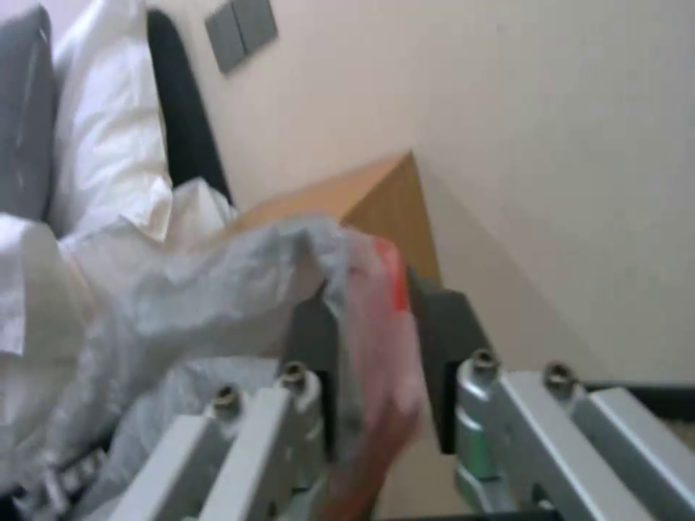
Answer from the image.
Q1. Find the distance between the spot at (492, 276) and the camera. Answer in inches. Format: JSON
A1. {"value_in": 26.0}

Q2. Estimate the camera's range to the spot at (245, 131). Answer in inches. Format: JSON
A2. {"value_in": 32.2}

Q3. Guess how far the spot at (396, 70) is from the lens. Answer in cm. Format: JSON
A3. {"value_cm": 62.2}

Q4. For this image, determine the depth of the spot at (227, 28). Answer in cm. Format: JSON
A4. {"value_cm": 74.4}

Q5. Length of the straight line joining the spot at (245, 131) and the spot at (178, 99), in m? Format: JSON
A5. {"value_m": 0.166}

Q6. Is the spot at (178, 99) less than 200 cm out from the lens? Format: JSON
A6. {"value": true}

